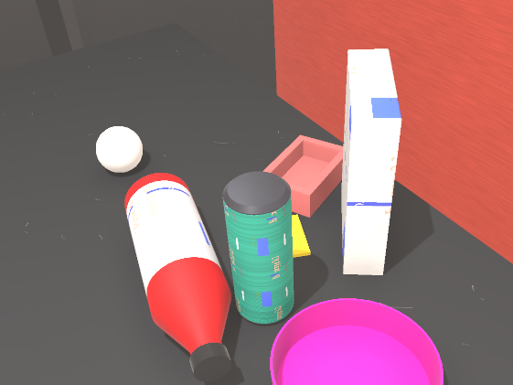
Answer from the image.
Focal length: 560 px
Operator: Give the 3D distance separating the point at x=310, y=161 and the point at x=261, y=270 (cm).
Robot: around 25.6 cm
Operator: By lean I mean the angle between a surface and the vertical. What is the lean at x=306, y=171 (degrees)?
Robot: around 90°
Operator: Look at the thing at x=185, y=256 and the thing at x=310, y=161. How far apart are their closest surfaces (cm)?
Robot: around 7.6 cm
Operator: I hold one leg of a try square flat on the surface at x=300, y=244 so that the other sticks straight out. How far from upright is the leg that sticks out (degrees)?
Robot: around 0°
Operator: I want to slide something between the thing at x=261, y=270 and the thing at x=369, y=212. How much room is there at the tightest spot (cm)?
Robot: around 5.6 cm
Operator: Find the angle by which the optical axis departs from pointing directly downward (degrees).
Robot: around 53°
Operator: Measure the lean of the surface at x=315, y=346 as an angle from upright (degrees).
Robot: around 90°
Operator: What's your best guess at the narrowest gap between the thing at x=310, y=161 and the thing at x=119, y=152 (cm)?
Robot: around 15.7 cm
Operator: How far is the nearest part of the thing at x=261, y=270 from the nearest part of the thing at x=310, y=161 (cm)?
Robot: around 10.5 cm
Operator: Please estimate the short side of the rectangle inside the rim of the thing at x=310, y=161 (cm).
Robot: around 4.9 cm
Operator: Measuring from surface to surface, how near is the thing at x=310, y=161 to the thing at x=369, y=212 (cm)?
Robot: around 1.0 cm
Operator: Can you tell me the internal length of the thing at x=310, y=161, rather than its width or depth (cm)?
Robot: around 8.2 cm
